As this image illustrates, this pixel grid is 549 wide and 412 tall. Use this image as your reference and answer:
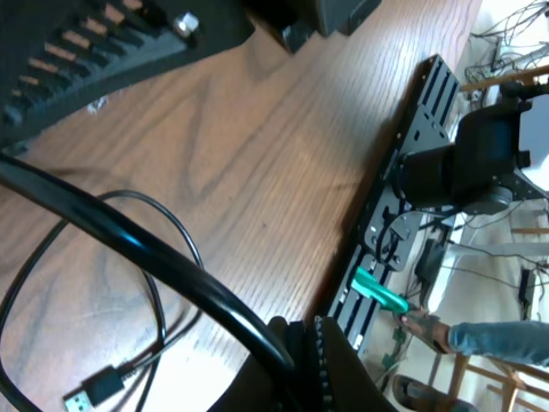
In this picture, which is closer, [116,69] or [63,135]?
[116,69]

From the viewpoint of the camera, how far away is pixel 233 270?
0.32m

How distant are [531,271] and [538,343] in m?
1.45

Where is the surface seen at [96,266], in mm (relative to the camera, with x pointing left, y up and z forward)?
(123, -42, 268)

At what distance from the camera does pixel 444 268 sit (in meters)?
1.75

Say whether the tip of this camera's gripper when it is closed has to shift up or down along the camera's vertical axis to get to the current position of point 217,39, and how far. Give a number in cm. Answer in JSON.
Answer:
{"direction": "up", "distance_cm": 8.0}

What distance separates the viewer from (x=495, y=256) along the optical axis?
2012 millimetres

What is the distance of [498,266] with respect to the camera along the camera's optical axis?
2.02m

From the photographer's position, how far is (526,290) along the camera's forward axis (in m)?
2.18

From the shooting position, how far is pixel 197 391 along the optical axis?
295 mm

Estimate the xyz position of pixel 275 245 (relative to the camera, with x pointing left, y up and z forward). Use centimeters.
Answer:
(-0.1, -3.6, 34.5)

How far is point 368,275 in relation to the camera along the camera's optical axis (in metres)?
0.37

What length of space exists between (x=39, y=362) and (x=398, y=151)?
36.7cm

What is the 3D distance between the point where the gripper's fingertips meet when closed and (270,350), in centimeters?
2.6

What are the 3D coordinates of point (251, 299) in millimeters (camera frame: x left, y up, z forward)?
(20, -81, 327)

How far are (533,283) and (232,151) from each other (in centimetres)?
257.6

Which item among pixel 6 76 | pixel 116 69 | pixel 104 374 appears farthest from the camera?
pixel 104 374

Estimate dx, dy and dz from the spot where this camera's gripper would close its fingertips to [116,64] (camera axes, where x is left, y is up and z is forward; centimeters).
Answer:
(4.8, 7.1, 0.6)

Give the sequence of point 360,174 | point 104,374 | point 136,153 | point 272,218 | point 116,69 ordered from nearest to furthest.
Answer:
1. point 116,69
2. point 104,374
3. point 136,153
4. point 272,218
5. point 360,174

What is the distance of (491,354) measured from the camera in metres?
1.18

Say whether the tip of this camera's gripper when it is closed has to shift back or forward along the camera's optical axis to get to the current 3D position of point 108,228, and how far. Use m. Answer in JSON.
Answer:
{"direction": "back", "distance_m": 0.030}

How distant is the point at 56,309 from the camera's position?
9.96 inches

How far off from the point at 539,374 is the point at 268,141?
134.4 cm

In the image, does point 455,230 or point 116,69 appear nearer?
point 116,69

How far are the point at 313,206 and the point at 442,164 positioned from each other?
132 millimetres

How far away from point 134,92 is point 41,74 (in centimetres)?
21.7

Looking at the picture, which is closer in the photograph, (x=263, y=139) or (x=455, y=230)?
(x=263, y=139)
